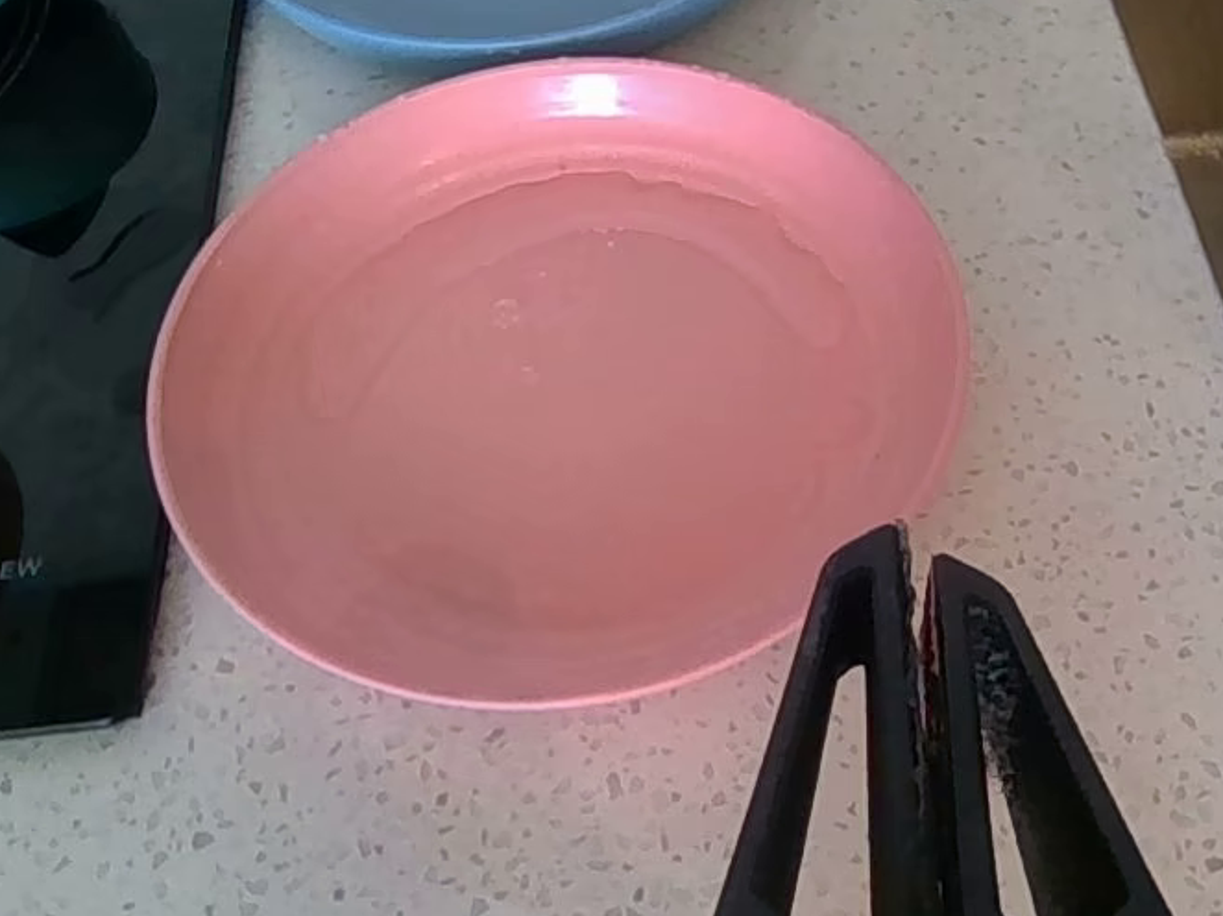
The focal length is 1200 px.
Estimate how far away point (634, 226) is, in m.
0.36
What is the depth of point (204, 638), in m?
0.30
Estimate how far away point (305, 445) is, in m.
0.31
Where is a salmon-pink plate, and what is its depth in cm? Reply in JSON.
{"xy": [555, 427], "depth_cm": 32.6}
